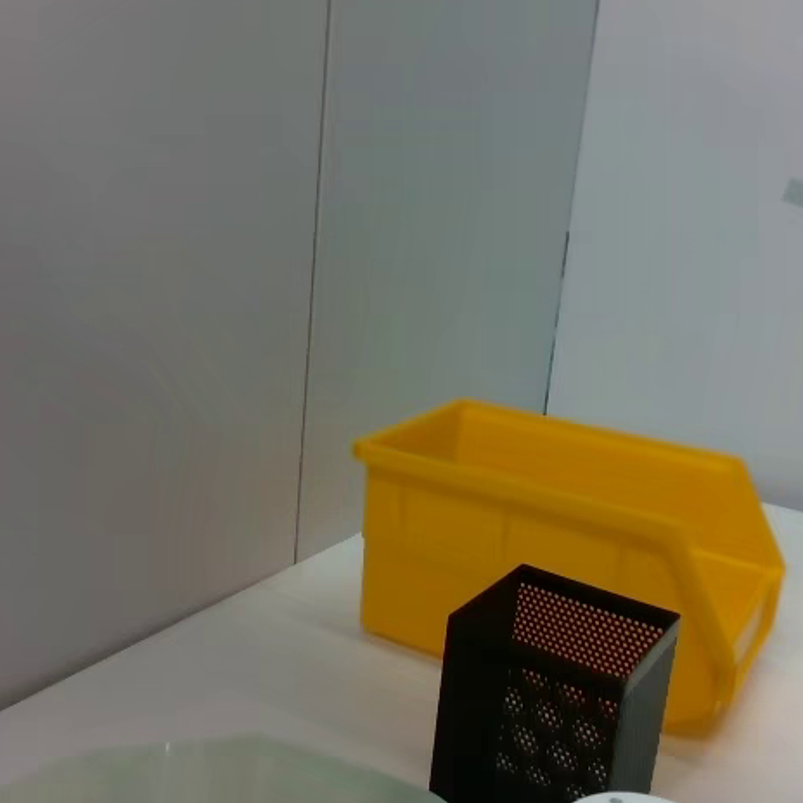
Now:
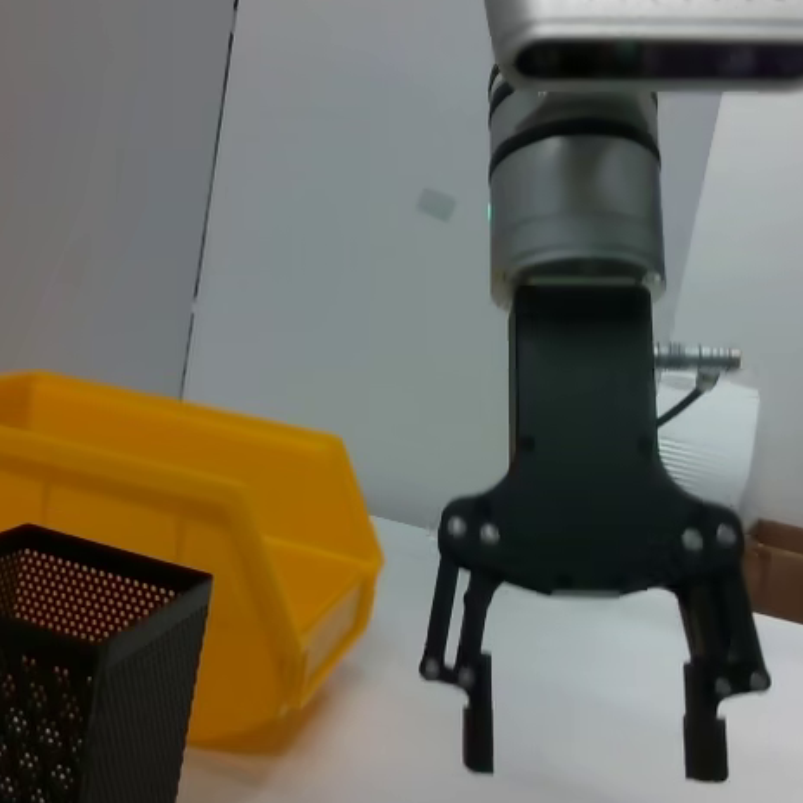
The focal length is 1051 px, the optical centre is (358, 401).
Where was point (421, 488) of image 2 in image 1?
[793, 470]
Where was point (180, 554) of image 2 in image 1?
[623, 575]
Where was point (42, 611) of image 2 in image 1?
[536, 631]
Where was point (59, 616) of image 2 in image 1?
[550, 636]
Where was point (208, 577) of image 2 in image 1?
[678, 615]
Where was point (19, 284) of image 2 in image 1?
[431, 314]
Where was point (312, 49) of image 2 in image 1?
[673, 55]
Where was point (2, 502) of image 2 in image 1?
[470, 527]
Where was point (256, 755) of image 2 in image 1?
[690, 739]
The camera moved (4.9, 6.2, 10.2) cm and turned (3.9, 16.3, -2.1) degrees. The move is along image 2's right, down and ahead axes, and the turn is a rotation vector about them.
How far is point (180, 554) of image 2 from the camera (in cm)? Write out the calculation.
In image 1: (623, 575)
Lens distortion: small
Corrected for the turn = (623, 575) rotated by (-3.9, -16.3, 2.1) degrees = (312, 648)
Disparity in x = 312 - 180 = 132 px
Pixels from centre = 312 - 358 = -46 px
Depth = (focal length * move right - pixels from centre * move ahead) / disparity = (1051 * 4.9 - (-46) * 10.2) / 132 = (5149.9 - (-469.2)) / 132 = 5619.1 / 132 = 42.6 cm
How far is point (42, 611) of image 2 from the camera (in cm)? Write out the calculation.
In image 1: (536, 631)
Lens distortion: small
Corrected for the turn = (536, 631) rotated by (-3.9, -16.3, 2.1) degrees = (225, 707)
Disparity in x = 225 - 42 = 183 px
Pixels from centre = 225 - 358 = -133 px
Depth = (focal length * move right - pixels from centre * move ahead) / disparity = (1051 * 4.9 - (-133) * 10.2) / 183 = (5149.9 - (-1356.6)) / 183 = 6506.5 / 183 = 35.6 cm
